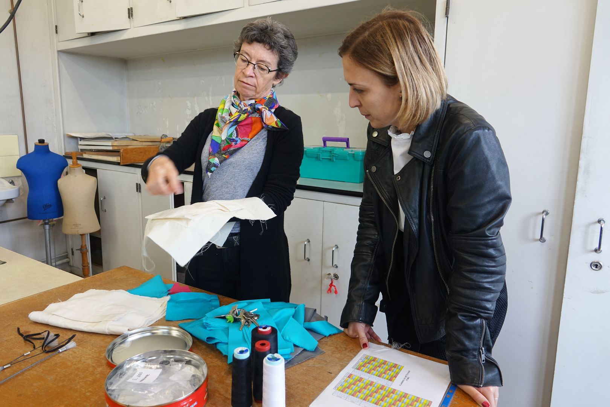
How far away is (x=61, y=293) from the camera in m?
1.21

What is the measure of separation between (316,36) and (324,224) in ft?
3.95

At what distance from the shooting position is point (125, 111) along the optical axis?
12.0 feet

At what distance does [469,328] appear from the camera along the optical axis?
2.76ft

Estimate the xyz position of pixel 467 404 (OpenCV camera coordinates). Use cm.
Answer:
(30, 37, 78)

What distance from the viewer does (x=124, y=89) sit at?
3.64 metres

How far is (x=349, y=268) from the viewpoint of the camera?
6.59ft

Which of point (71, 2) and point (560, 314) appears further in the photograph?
point (71, 2)

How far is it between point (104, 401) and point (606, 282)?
1499mm

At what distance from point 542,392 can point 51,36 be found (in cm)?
381

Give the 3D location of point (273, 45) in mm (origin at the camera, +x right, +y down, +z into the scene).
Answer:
(-101, -508, 1339)

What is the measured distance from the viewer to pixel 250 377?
2.39 feet

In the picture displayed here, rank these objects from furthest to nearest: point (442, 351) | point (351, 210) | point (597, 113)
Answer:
point (351, 210) > point (597, 113) > point (442, 351)

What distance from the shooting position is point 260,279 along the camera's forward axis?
1400 mm

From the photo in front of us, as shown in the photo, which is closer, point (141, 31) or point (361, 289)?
point (361, 289)

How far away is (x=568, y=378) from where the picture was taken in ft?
4.82

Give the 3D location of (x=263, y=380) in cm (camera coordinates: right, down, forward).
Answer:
(-7, 30, 70)

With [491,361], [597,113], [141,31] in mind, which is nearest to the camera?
[491,361]

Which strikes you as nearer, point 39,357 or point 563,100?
point 39,357

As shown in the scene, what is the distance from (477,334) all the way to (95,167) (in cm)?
304

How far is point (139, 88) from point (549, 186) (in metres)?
3.19

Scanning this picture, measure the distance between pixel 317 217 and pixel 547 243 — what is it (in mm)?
997

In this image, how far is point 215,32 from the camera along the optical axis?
8.20ft
